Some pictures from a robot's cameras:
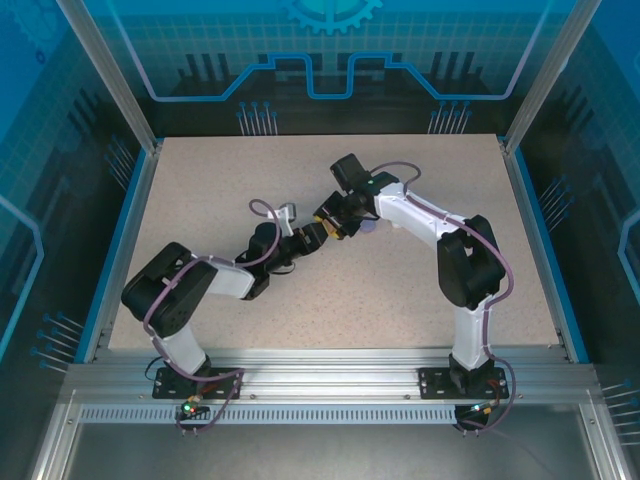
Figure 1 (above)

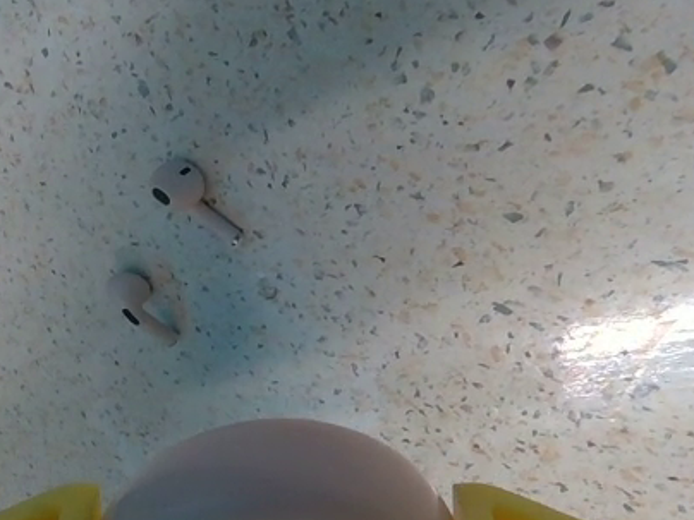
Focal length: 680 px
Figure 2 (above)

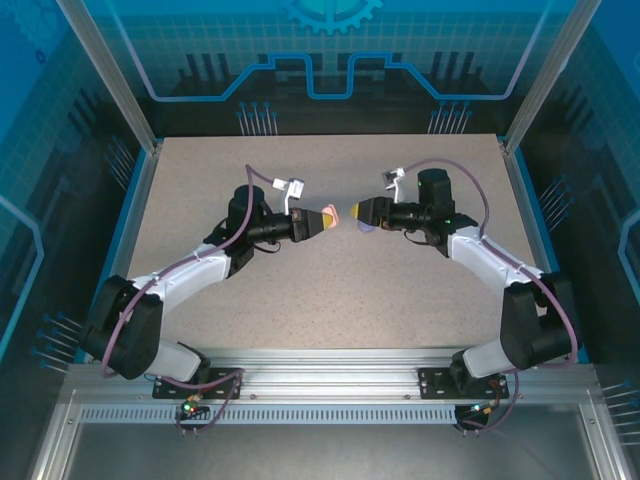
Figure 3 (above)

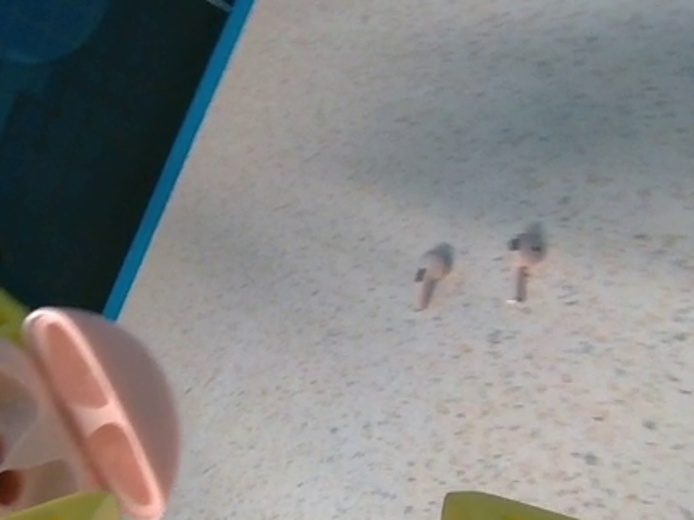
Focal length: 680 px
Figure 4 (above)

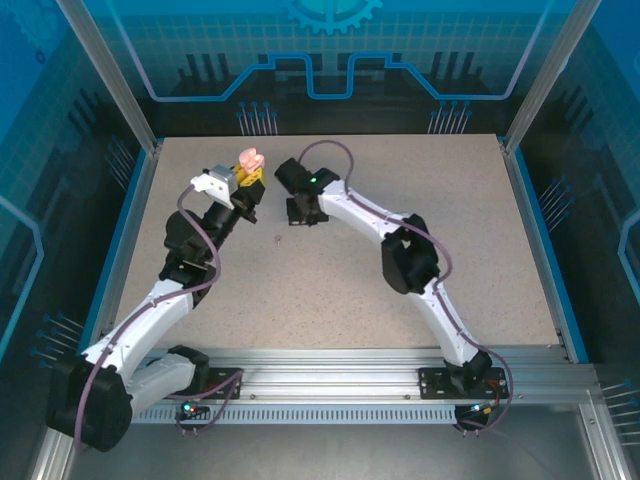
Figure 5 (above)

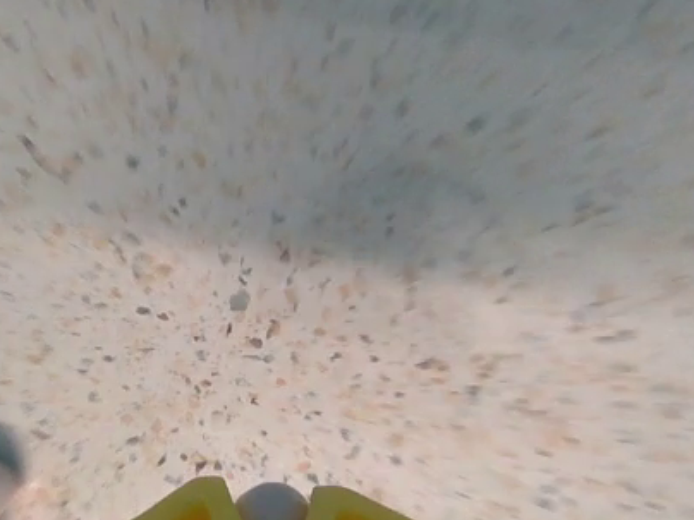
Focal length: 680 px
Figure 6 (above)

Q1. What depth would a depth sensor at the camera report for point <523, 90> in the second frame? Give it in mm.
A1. 149

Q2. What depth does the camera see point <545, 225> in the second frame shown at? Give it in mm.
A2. 162

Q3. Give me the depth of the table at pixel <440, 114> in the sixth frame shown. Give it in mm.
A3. 145

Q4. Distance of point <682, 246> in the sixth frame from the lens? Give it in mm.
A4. 146

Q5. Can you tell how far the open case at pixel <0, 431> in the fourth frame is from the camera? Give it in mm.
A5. 122

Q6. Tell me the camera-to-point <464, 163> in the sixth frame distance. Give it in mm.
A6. 145

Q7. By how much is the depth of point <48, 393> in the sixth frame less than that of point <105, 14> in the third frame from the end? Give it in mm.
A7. 533

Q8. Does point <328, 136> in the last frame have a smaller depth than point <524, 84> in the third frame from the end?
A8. Yes

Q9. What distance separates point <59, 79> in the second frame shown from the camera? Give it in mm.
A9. 205

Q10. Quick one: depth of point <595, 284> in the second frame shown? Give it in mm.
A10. 164

